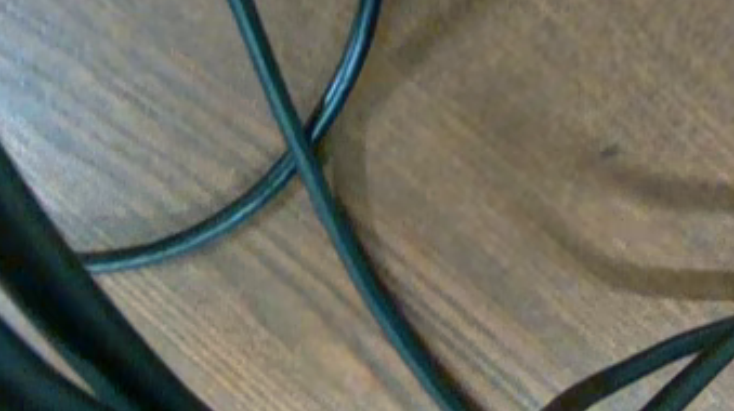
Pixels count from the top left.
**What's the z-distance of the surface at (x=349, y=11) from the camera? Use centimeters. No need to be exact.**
I'd estimate 18 cm.

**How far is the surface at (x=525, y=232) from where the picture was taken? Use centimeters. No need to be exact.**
About 18 cm.

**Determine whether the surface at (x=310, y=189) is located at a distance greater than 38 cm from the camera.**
No

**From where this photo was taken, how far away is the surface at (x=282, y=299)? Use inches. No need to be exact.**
Maybe 7 in.

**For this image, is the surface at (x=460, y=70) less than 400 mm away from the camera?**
Yes

